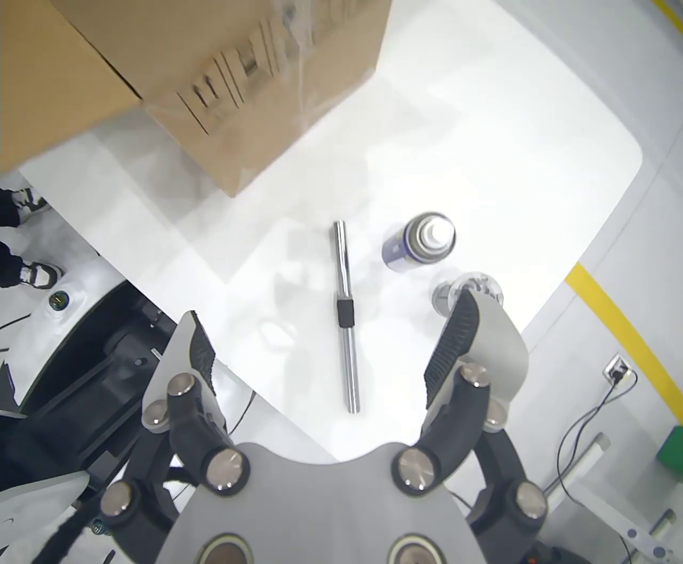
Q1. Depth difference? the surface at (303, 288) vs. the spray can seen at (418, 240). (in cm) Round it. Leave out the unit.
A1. 10

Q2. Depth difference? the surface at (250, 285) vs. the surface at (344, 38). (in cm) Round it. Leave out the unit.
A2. 9

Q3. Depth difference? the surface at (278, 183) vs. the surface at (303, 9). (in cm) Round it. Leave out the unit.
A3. 15

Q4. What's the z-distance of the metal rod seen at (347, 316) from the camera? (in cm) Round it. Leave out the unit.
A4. 29

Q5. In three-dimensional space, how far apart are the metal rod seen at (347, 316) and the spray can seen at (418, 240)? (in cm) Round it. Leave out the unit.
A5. 12

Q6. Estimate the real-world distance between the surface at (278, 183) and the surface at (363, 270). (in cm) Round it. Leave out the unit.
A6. 15

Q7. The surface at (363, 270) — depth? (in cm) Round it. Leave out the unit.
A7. 31

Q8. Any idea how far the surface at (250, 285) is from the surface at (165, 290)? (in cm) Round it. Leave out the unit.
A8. 10

